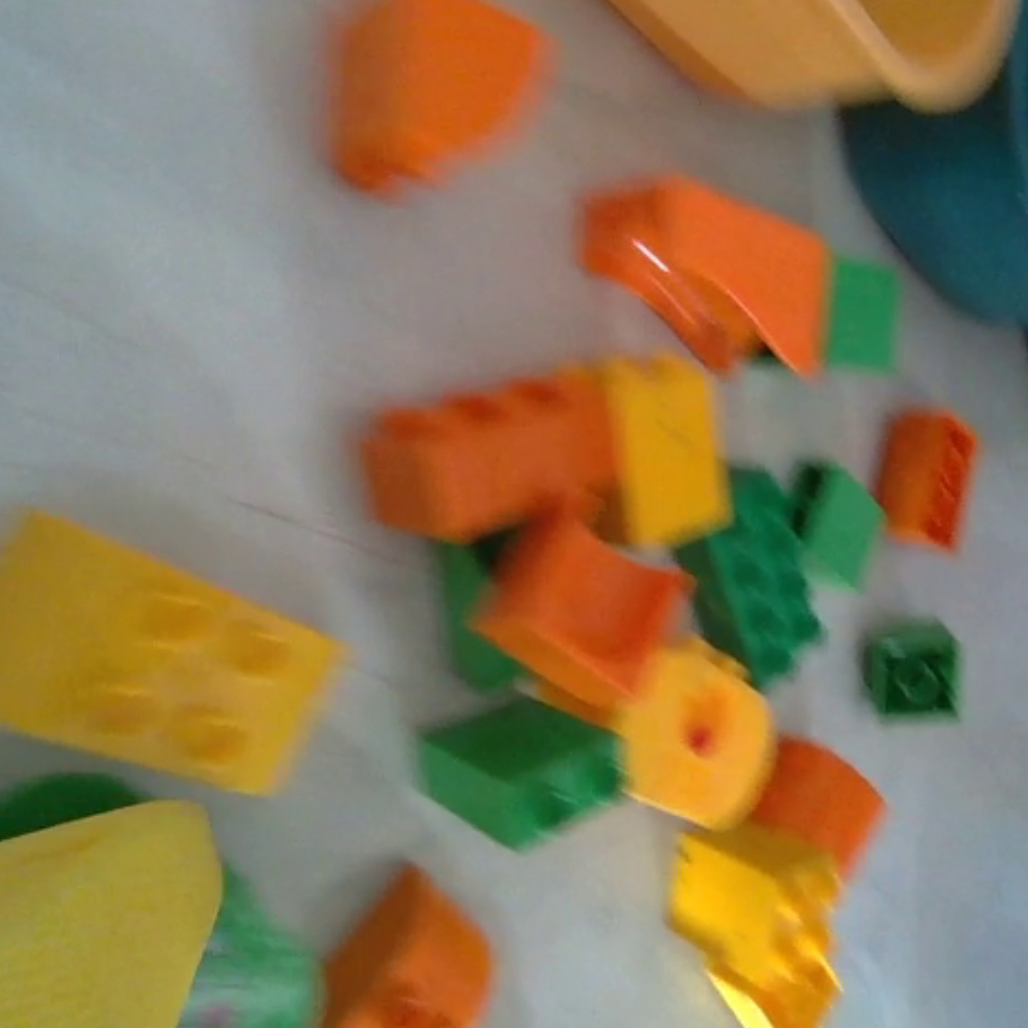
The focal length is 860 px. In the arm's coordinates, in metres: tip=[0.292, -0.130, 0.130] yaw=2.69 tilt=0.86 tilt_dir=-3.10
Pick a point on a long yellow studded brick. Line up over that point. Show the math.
Long yellow studded brick: at (134, 649)
Spot straight below the gripper: (287, 685)
Gap right in the picture ≈ -0.024 m
Gap up in the picture ≈ 0.011 m
Picture right, in the arm's axes = (cos(yaw), sin(yaw)) = (cos(2.69), sin(2.69)) = (-0.900, 0.436)
Picture up, in the arm's axes = (-sin(yaw), cos(yaw)) = (-0.436, -0.900)
Move = gap right × picture right + gap up × picture up = -0.024 × (-0.900, 0.436) + 0.011 × (-0.436, -0.900) = (0.017, -0.020) m
New position = tip + move = (0.292, -0.130) + (0.017, -0.020) = (0.309, -0.150) m
Length of the move = √(0.017² + (-0.020)²) = 0.026 m
Lined up before moving (within 0.02 m)? 0.026 ≥ 0.02, so no
